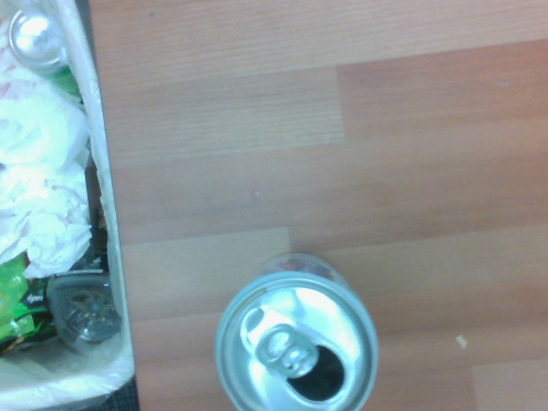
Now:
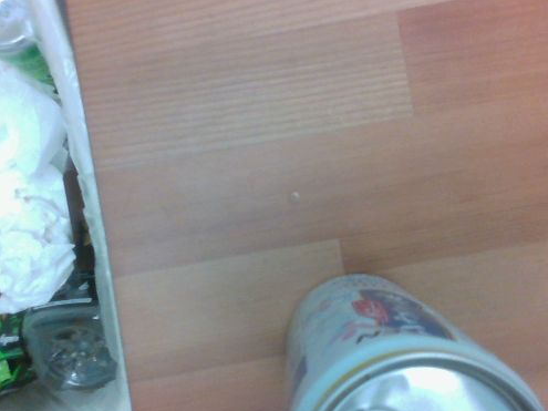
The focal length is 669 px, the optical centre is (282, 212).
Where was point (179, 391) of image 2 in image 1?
[166, 332]
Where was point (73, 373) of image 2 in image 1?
[85, 330]
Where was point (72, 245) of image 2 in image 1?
[89, 226]
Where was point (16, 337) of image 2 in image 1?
[40, 297]
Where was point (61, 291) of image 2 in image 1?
[79, 263]
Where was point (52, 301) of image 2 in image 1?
[71, 270]
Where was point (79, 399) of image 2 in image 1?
[90, 347]
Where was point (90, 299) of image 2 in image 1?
[102, 270]
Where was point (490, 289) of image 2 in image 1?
[394, 268]
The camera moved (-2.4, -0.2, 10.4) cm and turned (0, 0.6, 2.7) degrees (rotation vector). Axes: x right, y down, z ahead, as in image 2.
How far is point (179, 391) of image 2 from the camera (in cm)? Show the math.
Match in image 1: (166, 332)
Lens distortion: small
With the camera's turn undone = (166, 332) rotated by (0, -0.6, -2.7) degrees = (165, 338)
Parallax in y = 338 − 391 = -53 px
Pixels from centre = 338 − 212 = 126 px
Depth = (focal length × move down − pixels from centre × move ahead) ÷ parallax = (669 × (-0.2) − 126 × 10.4) ÷ (-53) = (-133.8 − 1310.4) ÷ (-53) = -1444.2 ÷ (-53) = 27.2 cm
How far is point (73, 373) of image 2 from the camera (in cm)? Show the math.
Match in image 1: (85, 330)
Lens distortion: small
With the camera's turn undone = (85, 330) rotated by (0, -0.6, -2.7) degrees = (83, 340)
Parallax in y = 340 − 373 = -33 px
Pixels from centre = 340 − 212 = 128 px
Depth = (focal length × move down − pixels from centre × move ahead) ÷ parallax = (669 × (-0.2) − 128 × 10.4) ÷ (-33) = (-133.8 − 1331.2) ÷ (-33) = -1465 ÷ (-33) = 44.4 cm
